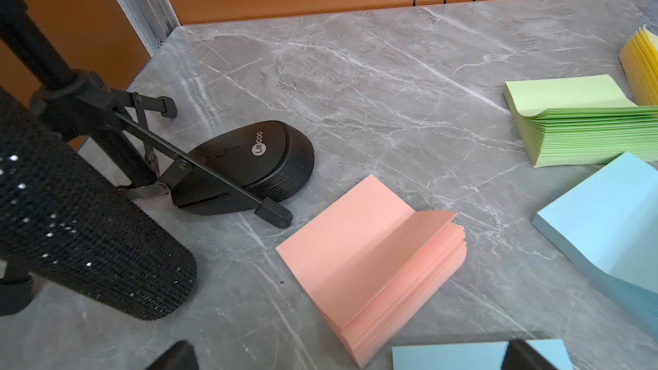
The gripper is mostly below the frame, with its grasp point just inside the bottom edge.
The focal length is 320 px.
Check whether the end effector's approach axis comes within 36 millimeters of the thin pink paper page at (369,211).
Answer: yes
